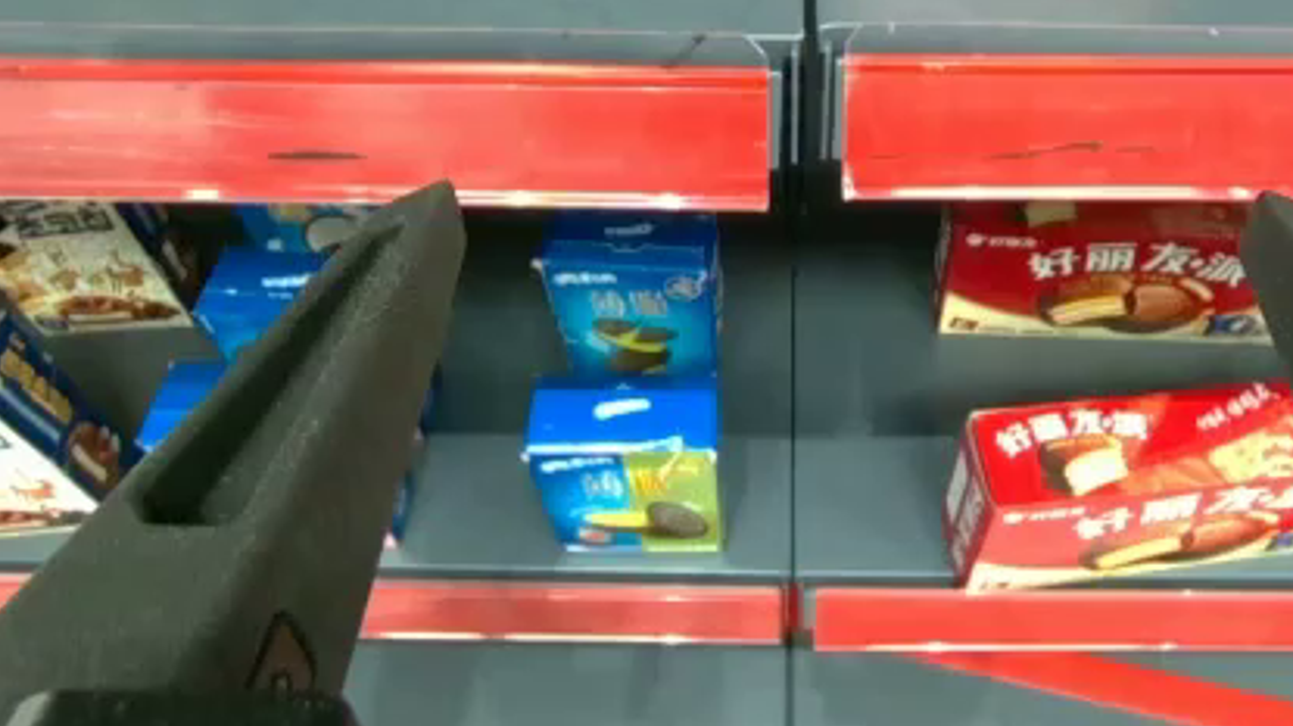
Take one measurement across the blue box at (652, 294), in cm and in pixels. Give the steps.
Real size ≈ 9.8 cm
Edges: (549, 294), (718, 294)
Apparent size = 718 - 549 = 169 px
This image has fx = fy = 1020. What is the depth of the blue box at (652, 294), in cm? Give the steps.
Distance from the camera = focal length * real size / apparent size = 1020 * 9.8 / 169 = 59.1 cm
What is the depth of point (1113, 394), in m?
0.688
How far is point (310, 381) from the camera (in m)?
0.092
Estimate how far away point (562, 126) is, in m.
0.280
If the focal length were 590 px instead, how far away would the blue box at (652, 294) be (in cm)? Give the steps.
Distance from the camera = focal length * real size / apparent size = 590 * 9.8 / 169 = 34.2 cm
